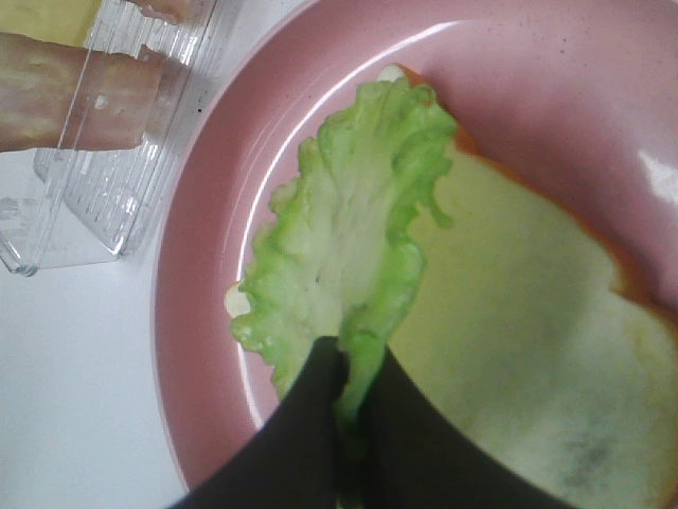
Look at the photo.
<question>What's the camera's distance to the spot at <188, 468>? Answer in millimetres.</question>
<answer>188</answer>
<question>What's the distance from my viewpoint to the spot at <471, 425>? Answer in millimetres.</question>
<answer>136</answer>
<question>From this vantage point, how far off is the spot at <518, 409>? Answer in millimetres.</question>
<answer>130</answer>
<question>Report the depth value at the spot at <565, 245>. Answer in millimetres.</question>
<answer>123</answer>
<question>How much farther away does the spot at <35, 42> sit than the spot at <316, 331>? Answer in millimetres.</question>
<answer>75</answer>
